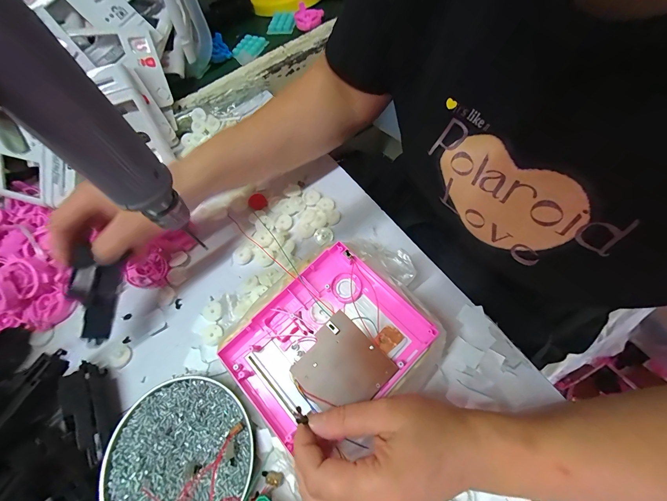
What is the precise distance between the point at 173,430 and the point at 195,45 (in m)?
0.55

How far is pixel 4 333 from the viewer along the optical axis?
32.7 centimetres

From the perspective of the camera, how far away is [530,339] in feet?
1.19

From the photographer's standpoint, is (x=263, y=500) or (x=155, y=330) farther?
(x=155, y=330)

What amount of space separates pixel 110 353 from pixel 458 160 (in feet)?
1.33

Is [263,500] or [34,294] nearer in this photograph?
[263,500]

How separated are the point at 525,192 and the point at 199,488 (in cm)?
35.9

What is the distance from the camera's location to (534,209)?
0.20m

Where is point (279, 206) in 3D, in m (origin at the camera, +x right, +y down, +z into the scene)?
(-0.071, -0.058, 0.389)

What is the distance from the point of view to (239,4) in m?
0.57

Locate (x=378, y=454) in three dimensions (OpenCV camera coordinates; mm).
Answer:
(28, 127, 186)

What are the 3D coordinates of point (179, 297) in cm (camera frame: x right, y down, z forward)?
(-18.5, 5.6, 35.6)

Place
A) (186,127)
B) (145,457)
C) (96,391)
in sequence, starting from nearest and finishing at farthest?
(145,457) → (96,391) → (186,127)

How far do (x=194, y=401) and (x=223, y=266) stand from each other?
5.86 inches

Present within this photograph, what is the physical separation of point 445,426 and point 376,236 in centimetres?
21.6

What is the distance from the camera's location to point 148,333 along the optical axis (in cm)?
34.2

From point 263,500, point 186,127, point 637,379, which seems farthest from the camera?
point 637,379

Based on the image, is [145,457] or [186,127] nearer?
[145,457]

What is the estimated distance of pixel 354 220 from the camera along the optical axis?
379mm

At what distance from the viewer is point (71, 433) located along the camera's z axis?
0.28 m

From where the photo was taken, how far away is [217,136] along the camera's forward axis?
30.6 centimetres

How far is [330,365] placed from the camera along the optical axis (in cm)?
26.8

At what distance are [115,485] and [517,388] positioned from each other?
378 mm
